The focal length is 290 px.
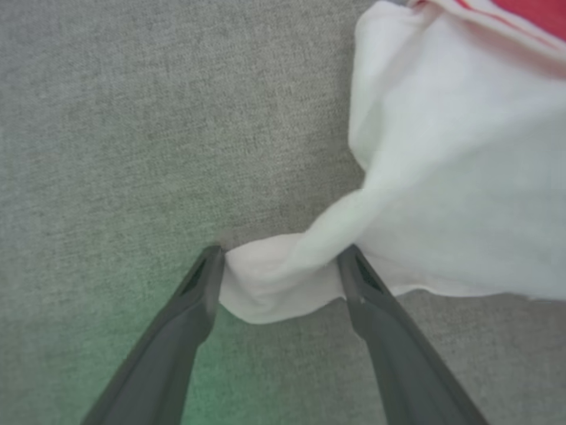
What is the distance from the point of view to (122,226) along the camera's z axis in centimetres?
9.8

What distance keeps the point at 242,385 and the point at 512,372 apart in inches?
3.58

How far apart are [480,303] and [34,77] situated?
178mm

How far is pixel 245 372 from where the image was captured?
3.80 inches

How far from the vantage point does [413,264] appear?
0.299 ft

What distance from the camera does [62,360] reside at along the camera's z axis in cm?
9.4

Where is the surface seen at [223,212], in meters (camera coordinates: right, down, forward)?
(-0.020, 0.000, 0.096)

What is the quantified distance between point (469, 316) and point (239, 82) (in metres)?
0.112

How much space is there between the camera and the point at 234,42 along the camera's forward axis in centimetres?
10.2

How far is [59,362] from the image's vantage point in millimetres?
94

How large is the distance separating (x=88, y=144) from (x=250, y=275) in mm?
74

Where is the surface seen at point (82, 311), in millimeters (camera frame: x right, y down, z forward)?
(-66, 33, 95)

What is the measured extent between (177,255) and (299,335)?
0.048m

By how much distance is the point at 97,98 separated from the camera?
0.102m

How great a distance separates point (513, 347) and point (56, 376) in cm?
15.2

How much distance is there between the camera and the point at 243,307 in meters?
0.094

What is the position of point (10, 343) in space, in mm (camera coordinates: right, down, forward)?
(-92, 44, 95)

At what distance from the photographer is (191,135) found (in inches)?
3.91
